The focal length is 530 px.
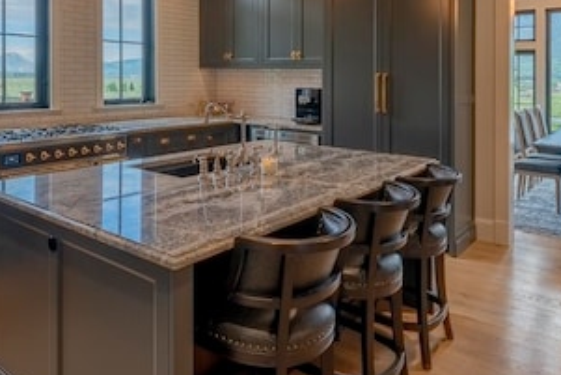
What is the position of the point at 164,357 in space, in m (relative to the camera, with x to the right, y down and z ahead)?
(-0.34, 0.47, 1.57)

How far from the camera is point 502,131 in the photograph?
15.2ft

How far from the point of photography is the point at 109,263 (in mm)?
1660

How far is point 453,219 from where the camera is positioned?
173 inches

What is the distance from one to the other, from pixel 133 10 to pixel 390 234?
13.1ft

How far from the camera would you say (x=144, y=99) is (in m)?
5.41

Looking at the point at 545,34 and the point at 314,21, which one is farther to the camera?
the point at 545,34

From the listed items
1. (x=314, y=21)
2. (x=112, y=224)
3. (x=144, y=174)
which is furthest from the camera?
(x=314, y=21)

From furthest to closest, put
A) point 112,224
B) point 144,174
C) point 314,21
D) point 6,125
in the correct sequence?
point 314,21
point 6,125
point 144,174
point 112,224

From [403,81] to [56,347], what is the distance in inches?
132

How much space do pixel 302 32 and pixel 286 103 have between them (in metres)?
0.90

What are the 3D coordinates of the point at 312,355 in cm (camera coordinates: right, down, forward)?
(8, 52, 184)

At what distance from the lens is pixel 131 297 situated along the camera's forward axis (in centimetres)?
162

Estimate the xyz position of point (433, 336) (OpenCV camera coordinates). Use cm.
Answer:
(79, 77, 318)

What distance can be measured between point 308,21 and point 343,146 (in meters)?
1.33

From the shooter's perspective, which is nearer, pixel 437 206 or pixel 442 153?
pixel 437 206

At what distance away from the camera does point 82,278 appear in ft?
5.78

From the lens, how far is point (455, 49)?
4.16m

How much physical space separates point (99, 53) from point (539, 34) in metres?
6.58

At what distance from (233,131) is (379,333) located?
10.5 feet

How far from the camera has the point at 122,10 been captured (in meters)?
4.98

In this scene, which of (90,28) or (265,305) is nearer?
(265,305)

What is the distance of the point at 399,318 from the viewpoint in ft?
8.37
